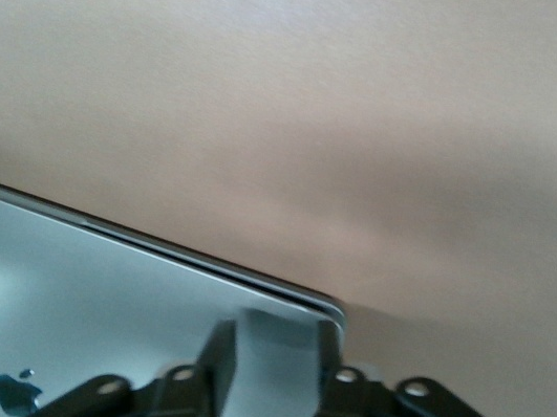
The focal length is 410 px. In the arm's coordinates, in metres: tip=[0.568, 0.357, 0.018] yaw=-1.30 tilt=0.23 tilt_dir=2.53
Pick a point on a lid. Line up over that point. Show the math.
Lid: at (91, 310)
Going straight down, the gripper lands at: (282, 328)
Offset right in the picture ≈ -0.093 m
Offset up in the picture ≈ -0.001 m
Picture right, in the arm's axes = (cos(yaw), sin(yaw)) = (cos(-1.30), sin(-1.30)) = (0.267, -0.964)
Picture up, in the arm's axes = (-sin(yaw), cos(yaw)) = (0.964, 0.267)
Move = offset right × picture right + offset up × picture up = -0.093 × (0.267, -0.964) + (-0.001) × (0.964, 0.267) = (-0.026, 0.089) m
Goal = tip + move = (0.568, 0.357) + (-0.026, 0.089) = (0.542, 0.446) m
Distance to move = √((-0.026)² + 0.089²) = 0.093 m
Lined up already (within 0.02 m)? 0.093 ≥ 0.02, so no
